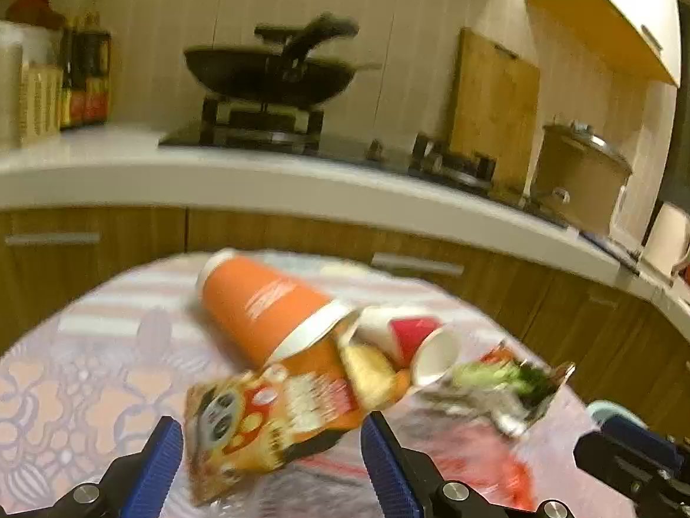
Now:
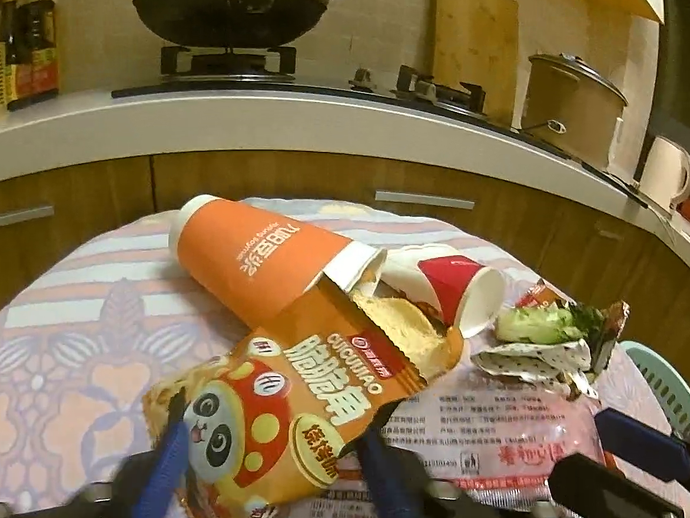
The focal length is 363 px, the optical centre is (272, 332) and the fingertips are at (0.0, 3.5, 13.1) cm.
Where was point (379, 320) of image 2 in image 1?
[349, 363]
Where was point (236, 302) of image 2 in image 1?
[242, 338]
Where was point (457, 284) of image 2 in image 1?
[417, 340]
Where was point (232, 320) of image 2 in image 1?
[237, 351]
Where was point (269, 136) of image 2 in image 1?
[287, 202]
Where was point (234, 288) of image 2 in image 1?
[241, 327]
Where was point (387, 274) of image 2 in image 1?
[362, 328]
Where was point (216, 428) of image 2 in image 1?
[224, 416]
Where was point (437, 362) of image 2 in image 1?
[386, 400]
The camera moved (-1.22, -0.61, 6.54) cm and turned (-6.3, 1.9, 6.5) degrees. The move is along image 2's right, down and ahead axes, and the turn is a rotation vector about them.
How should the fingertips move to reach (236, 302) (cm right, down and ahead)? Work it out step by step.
In image 1: (242, 338)
Lens distortion: small
Without the rotation = (242, 338) rotated by (6.3, -1.9, -6.5) degrees = (228, 302)
Shift in x = 228 - 236 = -8 px, too small to triangulate
Estimated depth: about 18.5 cm
Right of the camera = (x - centre x) * depth / focal length = (236 - 272) * 18.5 / 363 = -1.8 cm
Down from the camera = (y - centre y) * depth / focal length = (302 - 332) * 18.5 / 363 = -1.5 cm
From the fingertips = (right, down, depth) - fingertips = (-1.8, -1.5, 18.5) - (0.0, 3.5, 13.1) = (-1.8, -5.0, 5.4) cm
If I closed now, would that point be between the fingertips? no
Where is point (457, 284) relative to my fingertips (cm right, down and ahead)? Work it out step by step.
In image 1: (417, 340)
Lens distortion: too large to triangulate
Estimated depth: about 19.9 cm
Right of the camera: about 11.2 cm
Down from the camera: about -2.9 cm
From the fingertips = (right, down, depth) - fingertips = (11.2, -2.9, 19.9) - (0.0, 3.5, 13.1) = (11.2, -6.4, 6.8) cm
If I closed now, would that point be between the fingertips? no
